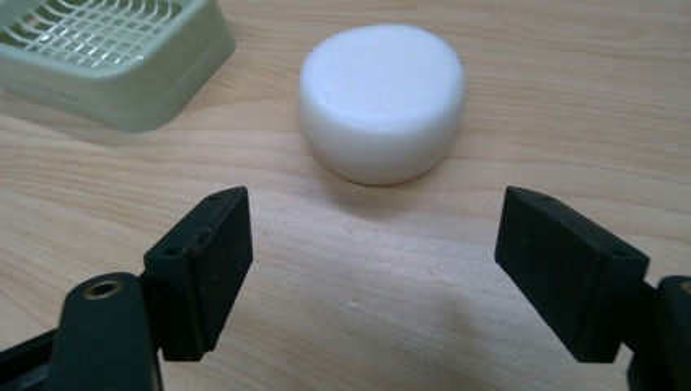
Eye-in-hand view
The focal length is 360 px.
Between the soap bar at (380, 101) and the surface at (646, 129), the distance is 0.13 meters.
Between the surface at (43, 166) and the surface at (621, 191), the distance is 0.26 meters.
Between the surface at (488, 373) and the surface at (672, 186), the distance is 0.11 meters.
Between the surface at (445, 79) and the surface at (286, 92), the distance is 0.09 meters.
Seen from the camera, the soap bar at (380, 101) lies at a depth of 0.12 meters.
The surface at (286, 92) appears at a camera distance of 0.18 meters.
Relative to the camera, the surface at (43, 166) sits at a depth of 0.17 meters.
